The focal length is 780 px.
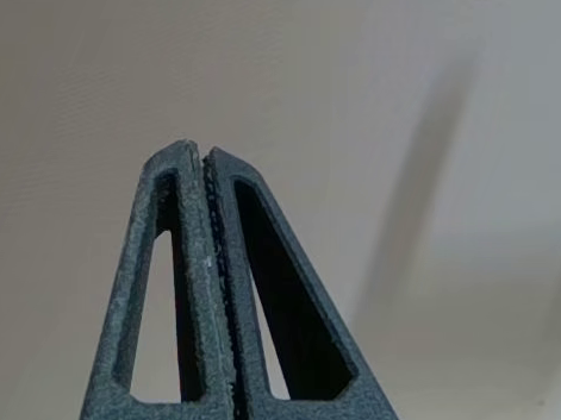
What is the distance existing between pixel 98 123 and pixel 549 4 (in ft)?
0.915

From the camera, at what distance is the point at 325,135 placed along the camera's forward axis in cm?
52.6

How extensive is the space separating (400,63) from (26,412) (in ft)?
1.419

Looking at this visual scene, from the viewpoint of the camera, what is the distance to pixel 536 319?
695 millimetres

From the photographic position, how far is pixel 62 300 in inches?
22.84

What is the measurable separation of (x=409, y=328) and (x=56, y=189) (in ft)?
1.053

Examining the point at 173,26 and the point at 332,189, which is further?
the point at 332,189

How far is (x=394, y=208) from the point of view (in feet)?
1.902

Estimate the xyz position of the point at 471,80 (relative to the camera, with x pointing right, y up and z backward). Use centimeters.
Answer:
(11.6, 8.2, -52.0)

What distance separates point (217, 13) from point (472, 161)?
21.4 cm

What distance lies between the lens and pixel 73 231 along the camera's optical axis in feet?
1.763

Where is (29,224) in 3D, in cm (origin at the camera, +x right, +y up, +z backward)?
(-17.6, -1.0, -52.7)

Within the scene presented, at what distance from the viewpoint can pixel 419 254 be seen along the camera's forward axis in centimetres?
61.7

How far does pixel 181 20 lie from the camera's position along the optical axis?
0.450 metres

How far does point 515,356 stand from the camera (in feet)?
2.382

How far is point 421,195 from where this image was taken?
576mm

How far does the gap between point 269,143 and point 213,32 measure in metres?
0.092

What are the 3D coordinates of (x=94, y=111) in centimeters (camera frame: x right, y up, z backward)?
(-11.7, 6.2, -47.8)

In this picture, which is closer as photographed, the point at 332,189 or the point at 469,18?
the point at 469,18

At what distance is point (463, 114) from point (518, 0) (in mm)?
81
